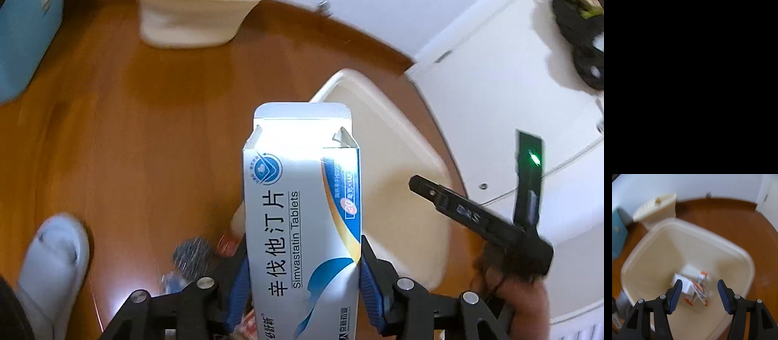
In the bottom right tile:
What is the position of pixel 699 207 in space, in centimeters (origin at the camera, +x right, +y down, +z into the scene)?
(4.0, -50.3, 69.5)

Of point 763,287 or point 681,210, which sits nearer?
point 763,287

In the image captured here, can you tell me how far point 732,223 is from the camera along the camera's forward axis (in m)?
0.562

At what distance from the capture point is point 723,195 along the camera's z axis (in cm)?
62.7

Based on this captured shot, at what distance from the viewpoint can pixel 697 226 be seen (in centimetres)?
56.2

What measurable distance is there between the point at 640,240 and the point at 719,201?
0.892 meters

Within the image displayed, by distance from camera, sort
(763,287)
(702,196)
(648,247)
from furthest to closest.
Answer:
(702,196), (763,287), (648,247)

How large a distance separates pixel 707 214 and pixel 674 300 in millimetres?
710

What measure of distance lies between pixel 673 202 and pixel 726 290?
0.565 metres

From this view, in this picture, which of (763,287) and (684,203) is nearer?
(763,287)

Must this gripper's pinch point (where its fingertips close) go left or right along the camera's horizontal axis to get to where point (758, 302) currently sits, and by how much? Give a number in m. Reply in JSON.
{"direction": "right", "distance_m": 0.056}

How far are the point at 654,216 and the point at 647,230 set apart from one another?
6.53 inches

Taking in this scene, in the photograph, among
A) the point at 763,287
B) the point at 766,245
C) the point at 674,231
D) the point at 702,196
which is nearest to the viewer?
the point at 674,231

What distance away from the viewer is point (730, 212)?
644 mm

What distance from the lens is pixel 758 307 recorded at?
4.6cm

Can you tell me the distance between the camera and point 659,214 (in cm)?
45.3

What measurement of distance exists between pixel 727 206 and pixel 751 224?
32.9 cm

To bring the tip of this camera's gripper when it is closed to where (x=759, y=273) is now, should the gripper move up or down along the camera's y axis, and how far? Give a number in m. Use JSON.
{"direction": "down", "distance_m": 0.057}

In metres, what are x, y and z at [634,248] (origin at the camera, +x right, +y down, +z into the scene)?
(-0.534, -0.085, 0.542)

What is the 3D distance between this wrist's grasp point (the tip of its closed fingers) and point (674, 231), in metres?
0.169

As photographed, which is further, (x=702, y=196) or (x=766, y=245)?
(x=702, y=196)

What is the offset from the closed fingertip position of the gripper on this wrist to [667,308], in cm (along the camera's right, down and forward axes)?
(-3.6, 0.5, -6.7)

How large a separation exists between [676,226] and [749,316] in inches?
20.98

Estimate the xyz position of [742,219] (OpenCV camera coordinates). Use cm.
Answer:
(44.8, -37.1, 59.4)

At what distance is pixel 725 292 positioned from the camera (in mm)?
80

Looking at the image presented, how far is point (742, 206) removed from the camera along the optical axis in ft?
2.356

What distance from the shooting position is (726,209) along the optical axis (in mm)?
673
